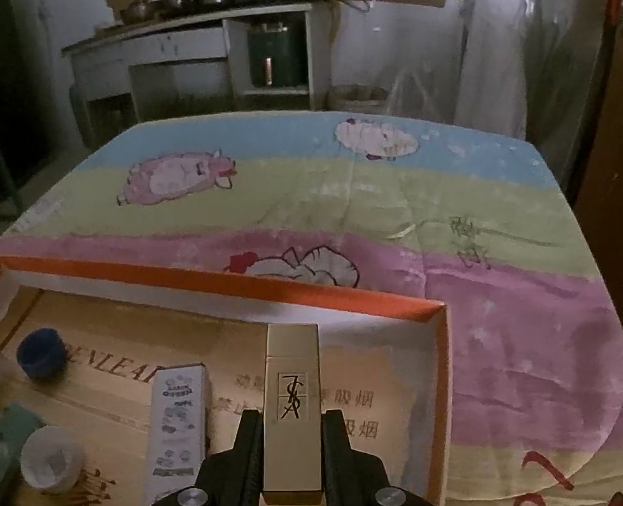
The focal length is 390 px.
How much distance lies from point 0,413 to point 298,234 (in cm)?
21.8

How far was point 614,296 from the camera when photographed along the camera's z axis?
58.1 centimetres

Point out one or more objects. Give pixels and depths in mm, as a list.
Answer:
- gold rectangular box [291,381]: 117 mm

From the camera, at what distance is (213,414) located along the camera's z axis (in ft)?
0.52

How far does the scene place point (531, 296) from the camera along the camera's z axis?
214mm

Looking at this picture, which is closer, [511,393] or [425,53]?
[511,393]

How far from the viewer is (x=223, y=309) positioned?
0.20m

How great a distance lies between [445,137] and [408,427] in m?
0.34

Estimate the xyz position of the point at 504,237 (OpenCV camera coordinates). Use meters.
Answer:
(0.139, -0.015, 0.261)

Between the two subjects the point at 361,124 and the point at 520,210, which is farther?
the point at 361,124

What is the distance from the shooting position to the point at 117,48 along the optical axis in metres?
1.42

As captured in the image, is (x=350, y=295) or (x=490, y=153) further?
(x=490, y=153)

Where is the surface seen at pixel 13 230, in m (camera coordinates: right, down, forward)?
(-0.299, -0.037, 0.314)

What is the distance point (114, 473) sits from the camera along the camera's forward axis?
0.13 meters

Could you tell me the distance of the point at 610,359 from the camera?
0.569ft

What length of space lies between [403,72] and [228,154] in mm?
929

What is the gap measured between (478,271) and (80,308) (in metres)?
0.25

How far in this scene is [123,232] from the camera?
28.4cm
